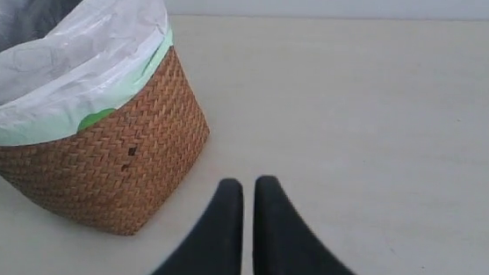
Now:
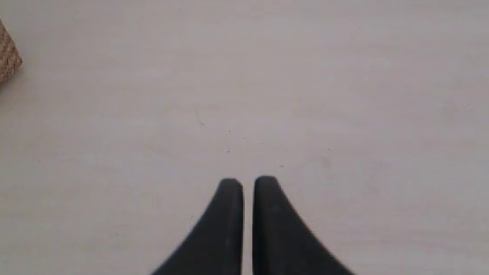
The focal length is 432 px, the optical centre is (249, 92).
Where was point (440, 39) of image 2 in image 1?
out of view
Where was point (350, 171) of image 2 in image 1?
out of view
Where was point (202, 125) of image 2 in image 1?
[392, 252]
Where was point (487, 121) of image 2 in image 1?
out of view
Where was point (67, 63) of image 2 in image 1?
[250, 140]
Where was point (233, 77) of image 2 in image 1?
[422, 190]
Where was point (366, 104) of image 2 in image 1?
out of view
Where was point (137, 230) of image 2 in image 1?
out of view
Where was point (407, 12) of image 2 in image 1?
out of view
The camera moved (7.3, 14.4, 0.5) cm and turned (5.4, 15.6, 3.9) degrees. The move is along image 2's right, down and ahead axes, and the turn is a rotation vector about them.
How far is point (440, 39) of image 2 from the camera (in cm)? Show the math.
In image 1: out of view, so can't triangulate
Estimated depth ≈ 45.6 cm
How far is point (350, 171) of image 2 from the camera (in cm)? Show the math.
In image 1: out of view, so can't triangulate
Estimated depth ≈ 33.0 cm
